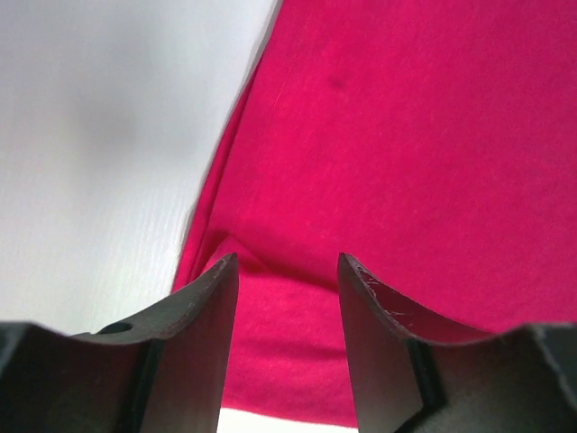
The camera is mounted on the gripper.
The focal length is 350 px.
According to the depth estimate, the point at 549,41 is twenty-three centimetres from the camera.
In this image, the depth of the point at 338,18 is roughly nineteen centimetres.
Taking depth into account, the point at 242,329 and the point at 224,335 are twelve centimetres apart.
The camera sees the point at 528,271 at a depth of twenty-eight centimetres.
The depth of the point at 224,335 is twelve centimetres.
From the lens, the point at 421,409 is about six centimetres away.
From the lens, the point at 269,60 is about nineteen centimetres away.
